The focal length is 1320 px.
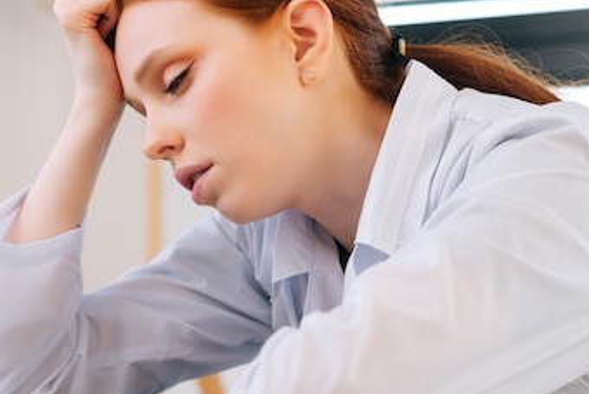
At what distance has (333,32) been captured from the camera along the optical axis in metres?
1.24

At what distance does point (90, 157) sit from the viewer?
1348 mm

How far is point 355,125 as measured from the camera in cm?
127

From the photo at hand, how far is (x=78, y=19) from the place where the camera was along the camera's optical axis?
4.28 ft

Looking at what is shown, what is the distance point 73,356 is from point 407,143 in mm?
396

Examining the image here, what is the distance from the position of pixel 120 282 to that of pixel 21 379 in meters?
0.18

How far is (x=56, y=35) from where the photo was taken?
282cm

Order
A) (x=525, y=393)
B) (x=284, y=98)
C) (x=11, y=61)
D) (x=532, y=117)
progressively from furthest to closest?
(x=11, y=61) → (x=284, y=98) → (x=532, y=117) → (x=525, y=393)

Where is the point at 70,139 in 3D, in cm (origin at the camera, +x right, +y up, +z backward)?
(-23, 6, -135)

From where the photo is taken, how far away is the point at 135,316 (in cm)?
136

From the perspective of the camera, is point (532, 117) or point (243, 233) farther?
point (243, 233)

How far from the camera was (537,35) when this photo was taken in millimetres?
2579

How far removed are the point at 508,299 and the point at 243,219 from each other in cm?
44

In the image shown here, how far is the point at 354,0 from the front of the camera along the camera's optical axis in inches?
50.2

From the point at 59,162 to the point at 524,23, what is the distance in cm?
147

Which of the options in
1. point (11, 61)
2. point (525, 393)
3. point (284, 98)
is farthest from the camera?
point (11, 61)

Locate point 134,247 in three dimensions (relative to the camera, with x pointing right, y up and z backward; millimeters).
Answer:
(-339, -106, -2821)

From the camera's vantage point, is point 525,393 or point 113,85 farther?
point 113,85

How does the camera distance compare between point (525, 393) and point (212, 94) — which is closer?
point (525, 393)

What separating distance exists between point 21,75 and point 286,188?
1.66 metres

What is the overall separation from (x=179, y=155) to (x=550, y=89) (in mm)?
383

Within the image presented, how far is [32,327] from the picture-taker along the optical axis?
1263mm

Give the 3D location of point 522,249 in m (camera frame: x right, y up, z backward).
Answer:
(0.15, -0.03, -0.83)
